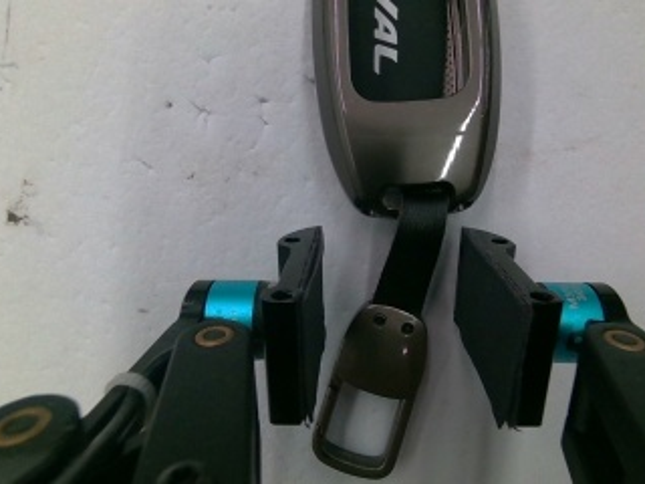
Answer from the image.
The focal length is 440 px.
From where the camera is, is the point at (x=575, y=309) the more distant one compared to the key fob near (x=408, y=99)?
no

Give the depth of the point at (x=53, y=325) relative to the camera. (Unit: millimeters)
about 126 mm

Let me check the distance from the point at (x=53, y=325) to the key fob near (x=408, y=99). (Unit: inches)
about 4.4 in

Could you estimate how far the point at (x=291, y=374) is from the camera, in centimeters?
about 7.5 cm

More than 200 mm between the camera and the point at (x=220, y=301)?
no

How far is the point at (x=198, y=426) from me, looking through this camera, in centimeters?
about 5.3 cm

